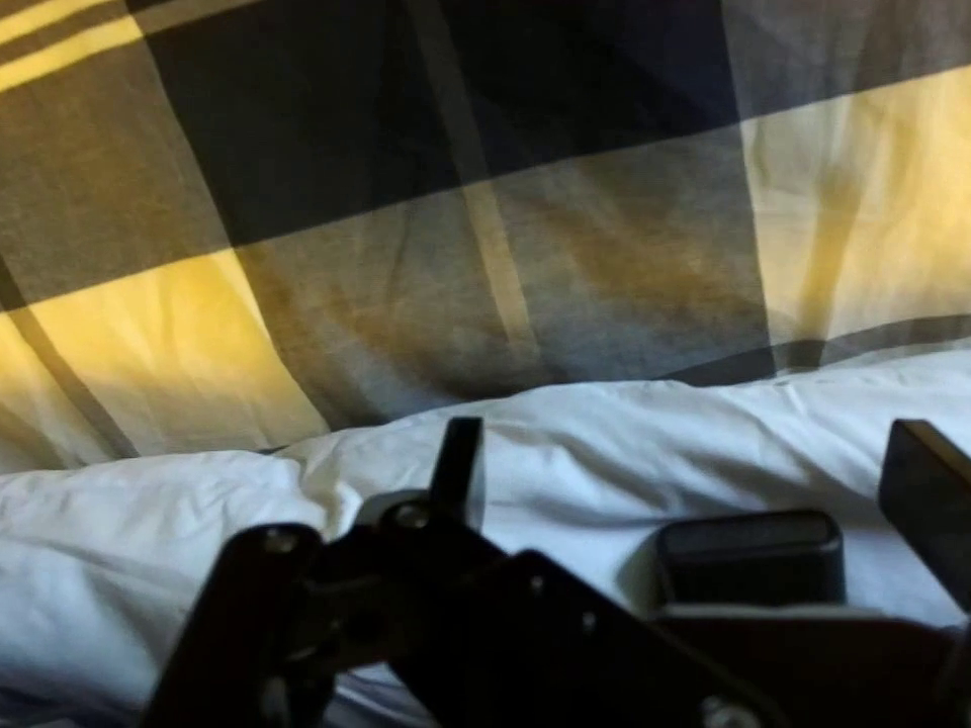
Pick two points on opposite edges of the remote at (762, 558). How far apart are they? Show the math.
True size ≈ 5.2 cm
Edge pixels: (655, 562), (843, 556)
Size in pixels = sqrt((843 - 655)^2 + (562 - 556)^2) = 188 px
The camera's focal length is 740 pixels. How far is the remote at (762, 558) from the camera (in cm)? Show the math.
Distance from the camera = focal length * true size / size in pixels = 740 * 5.2 / 188 = 20.5 cm
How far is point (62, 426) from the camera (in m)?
0.261
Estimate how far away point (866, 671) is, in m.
0.086
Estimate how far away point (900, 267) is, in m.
0.224
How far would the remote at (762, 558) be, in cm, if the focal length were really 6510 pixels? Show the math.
Distance from the camera = focal length * true size / size in pixels = 6510 * 5.2 / 188 = 180.1 cm
